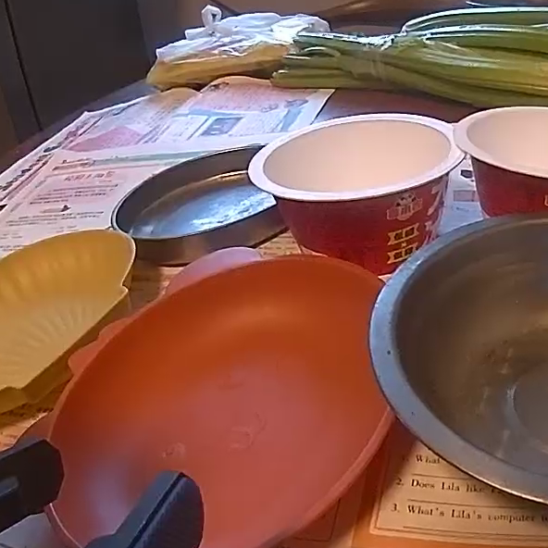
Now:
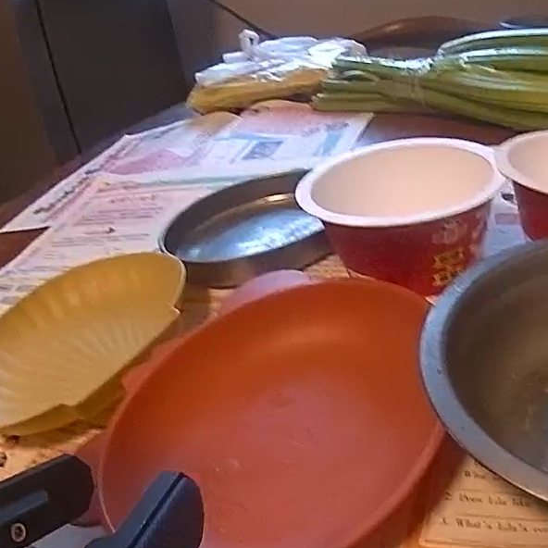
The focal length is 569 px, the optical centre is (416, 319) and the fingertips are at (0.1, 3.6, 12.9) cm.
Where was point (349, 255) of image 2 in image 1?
[302, 231]
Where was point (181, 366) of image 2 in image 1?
[128, 347]
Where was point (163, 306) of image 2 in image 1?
[112, 285]
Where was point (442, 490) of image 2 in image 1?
[393, 475]
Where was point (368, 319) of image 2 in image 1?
[319, 298]
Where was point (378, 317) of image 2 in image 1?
[329, 295]
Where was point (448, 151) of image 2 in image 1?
[406, 126]
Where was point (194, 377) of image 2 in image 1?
[141, 358]
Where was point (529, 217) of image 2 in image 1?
[488, 193]
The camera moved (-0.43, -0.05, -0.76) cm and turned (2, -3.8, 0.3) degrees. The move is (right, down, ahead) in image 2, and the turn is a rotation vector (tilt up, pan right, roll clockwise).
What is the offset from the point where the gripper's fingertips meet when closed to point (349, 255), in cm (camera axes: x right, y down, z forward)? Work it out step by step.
Same point in image 1: (302, 231)
Lens distortion: small
With the camera's turn undone = (302, 231) rotated by (-2, 3.8, -0.3) degrees = (341, 253)
Disparity in x = 341 - 349 = -8 px, too small to triangulate
Estimated depth: about 27.5 cm
Right of the camera = (x - centre x) * depth / focal length = (349 - 416) * 27.5 / 569 = -3.2 cm
Down from the camera = (y - centre y) * depth / focal length = (255 - 319) * 27.5 / 569 = -3.1 cm
From the fingertips = (right, down, depth) - fingertips = (-3.2, -3.1, 27.5) - (0.1, 3.6, 12.9) = (-3.3, -6.7, 14.6) cm
Between the fingers? no
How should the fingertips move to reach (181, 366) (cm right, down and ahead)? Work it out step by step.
Same point in image 1: (128, 347)
Lens distortion: too large to triangulate
Estimated depth: about 23.7 cm
Right of the camera: about -10.4 cm
Down from the camera: about 2.1 cm
From the fingertips = (right, down, depth) - fingertips = (-10.4, 2.1, 23.7) - (0.1, 3.6, 12.9) = (-10.5, -1.5, 10.8) cm
Between the fingers? no
